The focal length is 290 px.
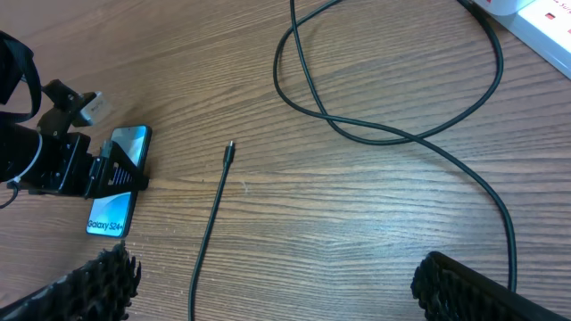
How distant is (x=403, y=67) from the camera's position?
0.986 feet

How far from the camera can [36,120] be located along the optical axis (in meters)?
0.547

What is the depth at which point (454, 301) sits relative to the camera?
0.260 ft

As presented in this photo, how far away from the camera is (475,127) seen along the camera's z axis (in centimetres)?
25.8

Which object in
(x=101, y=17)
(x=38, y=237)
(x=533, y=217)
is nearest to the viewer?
(x=533, y=217)

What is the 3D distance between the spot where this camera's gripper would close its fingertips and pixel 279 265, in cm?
20.6

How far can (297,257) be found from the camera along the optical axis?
0.932ft

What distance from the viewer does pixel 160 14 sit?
0.501m

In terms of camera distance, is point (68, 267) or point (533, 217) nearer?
point (533, 217)

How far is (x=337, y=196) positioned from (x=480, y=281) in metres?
0.215

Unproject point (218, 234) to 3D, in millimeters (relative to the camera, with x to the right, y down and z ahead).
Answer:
(-73, 85, 325)

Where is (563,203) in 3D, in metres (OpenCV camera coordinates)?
(0.214, 0.034, 0.219)

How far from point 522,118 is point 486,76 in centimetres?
4.9

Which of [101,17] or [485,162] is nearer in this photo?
[485,162]

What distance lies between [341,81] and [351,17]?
3.43 inches

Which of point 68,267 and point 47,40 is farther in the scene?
point 47,40

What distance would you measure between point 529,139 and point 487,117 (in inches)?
1.40

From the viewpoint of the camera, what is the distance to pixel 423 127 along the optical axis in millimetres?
275

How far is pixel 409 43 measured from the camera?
1.003 ft

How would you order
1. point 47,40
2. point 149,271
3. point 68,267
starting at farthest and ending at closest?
point 47,40 > point 68,267 > point 149,271

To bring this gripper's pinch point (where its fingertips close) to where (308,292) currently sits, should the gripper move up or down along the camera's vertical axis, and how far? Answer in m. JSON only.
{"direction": "down", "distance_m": 0.091}

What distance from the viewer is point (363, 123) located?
0.294 m

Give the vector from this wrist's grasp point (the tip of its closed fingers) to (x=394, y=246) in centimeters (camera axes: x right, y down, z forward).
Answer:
(9.9, 4.2, 15.9)

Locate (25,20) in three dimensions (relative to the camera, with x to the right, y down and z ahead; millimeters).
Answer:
(-644, -348, 720)

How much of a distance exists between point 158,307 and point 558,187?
398 mm

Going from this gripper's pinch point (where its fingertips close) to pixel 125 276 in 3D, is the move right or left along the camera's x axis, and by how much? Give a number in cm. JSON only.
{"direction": "left", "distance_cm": 4.8}

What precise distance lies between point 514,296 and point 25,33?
98.1 cm
